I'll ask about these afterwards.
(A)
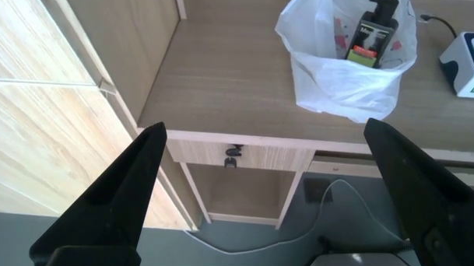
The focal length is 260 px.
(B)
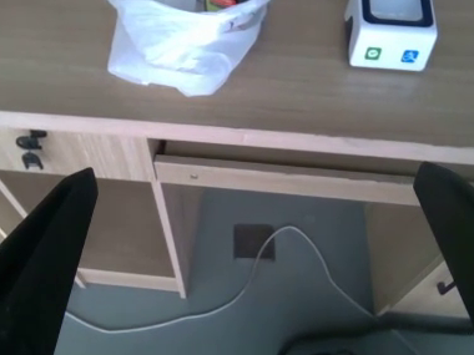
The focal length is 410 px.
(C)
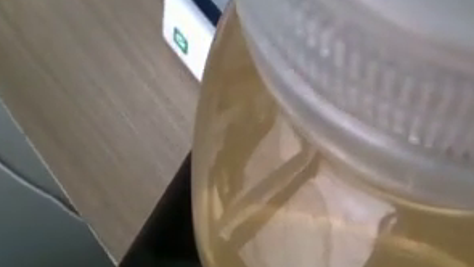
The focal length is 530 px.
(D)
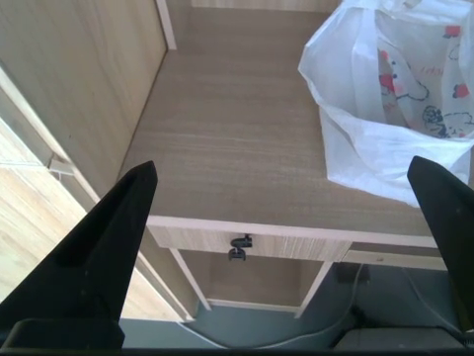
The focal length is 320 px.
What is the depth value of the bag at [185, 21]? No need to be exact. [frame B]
428 millimeters
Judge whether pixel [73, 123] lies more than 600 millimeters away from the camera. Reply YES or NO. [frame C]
NO
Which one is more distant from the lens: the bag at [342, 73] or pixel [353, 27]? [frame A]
pixel [353, 27]
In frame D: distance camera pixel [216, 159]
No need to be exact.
437 millimeters
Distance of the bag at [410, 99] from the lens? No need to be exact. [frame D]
486 millimeters
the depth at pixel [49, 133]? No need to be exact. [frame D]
293 millimeters
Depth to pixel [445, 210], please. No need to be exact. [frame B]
116 millimeters
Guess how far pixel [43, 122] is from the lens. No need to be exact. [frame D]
285 millimeters
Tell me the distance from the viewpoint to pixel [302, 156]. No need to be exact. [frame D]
437 millimeters
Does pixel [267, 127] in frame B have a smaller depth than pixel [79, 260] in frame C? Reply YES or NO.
YES
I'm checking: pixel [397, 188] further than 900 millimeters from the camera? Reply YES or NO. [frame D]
NO
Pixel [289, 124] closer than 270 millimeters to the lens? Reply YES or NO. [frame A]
NO
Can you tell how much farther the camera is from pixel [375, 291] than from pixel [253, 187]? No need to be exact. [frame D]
579 millimeters
